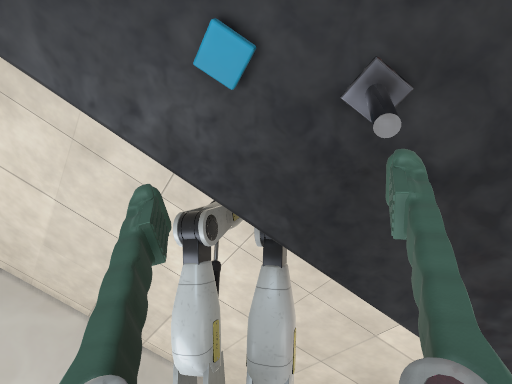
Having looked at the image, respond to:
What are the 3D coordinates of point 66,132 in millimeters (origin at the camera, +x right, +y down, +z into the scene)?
(-834, -262, 1345)

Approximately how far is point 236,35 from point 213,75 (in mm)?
46

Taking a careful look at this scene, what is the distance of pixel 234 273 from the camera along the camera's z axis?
5.325 feet

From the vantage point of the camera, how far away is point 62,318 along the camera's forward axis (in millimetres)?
2156

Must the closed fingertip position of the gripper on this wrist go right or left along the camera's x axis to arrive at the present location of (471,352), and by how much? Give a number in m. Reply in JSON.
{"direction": "right", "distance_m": 0.040}

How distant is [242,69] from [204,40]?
4.6 centimetres

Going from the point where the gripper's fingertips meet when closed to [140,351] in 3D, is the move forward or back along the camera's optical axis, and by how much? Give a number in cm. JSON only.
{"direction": "back", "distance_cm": 7.2}

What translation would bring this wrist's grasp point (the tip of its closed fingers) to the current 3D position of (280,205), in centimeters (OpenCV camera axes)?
(2.4, 1.8, 23.3)

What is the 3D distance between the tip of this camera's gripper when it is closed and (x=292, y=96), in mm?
184

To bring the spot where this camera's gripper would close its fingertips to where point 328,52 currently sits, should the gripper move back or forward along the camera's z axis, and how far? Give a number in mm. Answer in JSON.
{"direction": "forward", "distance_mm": 119}

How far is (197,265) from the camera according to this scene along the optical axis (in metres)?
0.744

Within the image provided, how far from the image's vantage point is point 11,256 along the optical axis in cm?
202.5

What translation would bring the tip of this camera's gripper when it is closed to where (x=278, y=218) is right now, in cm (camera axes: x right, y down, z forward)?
(2.2, 3.7, 24.6)

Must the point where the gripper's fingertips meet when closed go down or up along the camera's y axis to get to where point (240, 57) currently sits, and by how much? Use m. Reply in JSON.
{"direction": "up", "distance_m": 0.134}

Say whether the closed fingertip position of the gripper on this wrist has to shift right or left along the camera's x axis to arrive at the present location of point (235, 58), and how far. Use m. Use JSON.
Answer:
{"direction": "left", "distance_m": 0.029}

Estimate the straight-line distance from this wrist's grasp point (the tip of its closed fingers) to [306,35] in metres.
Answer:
0.193

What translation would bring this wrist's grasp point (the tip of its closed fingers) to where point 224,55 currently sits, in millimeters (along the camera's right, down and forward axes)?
(-40, -137, 130)

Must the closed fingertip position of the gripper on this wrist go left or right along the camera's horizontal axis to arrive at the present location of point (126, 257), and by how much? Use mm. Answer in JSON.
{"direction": "left", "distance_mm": 62}

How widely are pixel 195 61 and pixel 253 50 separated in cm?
6.3

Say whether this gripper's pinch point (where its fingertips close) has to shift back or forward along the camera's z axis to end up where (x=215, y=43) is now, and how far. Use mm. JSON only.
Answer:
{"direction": "forward", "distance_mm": 126}
